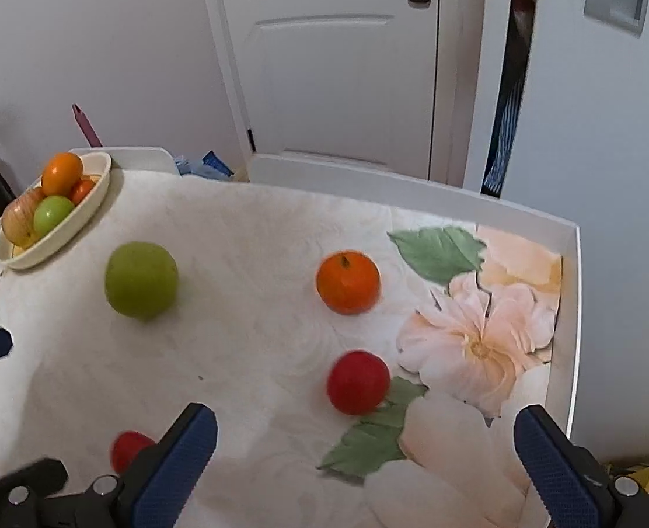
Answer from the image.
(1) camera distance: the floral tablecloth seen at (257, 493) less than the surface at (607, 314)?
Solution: Yes
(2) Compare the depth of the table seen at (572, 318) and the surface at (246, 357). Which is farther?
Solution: The surface at (246, 357)
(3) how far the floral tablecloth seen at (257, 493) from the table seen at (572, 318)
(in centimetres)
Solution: 19.1 cm
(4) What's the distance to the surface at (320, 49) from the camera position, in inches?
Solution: 40.6 in
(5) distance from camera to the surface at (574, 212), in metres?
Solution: 0.264 m
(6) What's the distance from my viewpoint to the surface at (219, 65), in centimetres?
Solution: 120.6 cm
